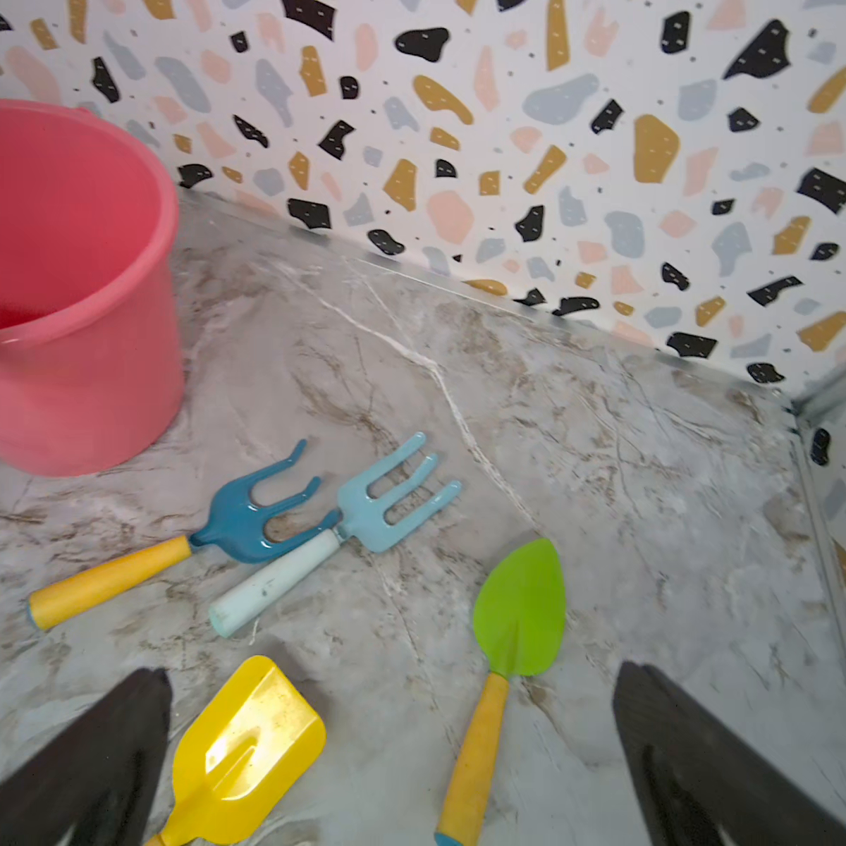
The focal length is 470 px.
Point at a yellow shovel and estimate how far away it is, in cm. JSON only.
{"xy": [254, 738], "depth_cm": 30.4}
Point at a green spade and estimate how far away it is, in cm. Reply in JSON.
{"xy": [522, 597], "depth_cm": 38.5}
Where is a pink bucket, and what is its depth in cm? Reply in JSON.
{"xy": [15, 201], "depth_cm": 35.4}
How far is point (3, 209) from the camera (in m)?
0.35
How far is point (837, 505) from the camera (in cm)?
53.6
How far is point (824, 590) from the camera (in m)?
0.45
